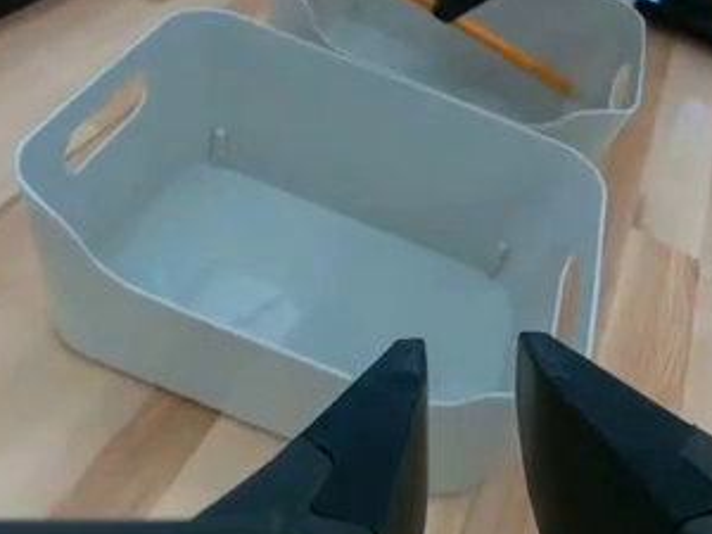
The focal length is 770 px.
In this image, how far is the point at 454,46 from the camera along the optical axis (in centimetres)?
49.2

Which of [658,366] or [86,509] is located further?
[658,366]

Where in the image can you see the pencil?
(509, 51)

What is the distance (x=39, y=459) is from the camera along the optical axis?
0.868 feet

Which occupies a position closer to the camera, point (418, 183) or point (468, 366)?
point (468, 366)

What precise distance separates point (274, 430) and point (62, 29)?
0.27m

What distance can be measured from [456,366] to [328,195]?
0.10m

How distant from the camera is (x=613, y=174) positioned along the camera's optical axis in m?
0.47

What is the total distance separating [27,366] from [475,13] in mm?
333

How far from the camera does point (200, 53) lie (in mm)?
331

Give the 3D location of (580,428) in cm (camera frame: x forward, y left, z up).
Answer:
(7.8, -2.3, -1.6)

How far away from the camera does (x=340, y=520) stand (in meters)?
0.06

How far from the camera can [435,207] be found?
1.191 feet

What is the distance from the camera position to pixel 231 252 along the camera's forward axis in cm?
34.6

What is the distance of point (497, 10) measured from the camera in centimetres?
46.8

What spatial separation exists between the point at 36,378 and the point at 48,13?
0.24 metres

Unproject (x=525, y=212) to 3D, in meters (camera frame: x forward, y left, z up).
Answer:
(0.352, -0.079, 0.025)

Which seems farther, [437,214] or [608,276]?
[608,276]
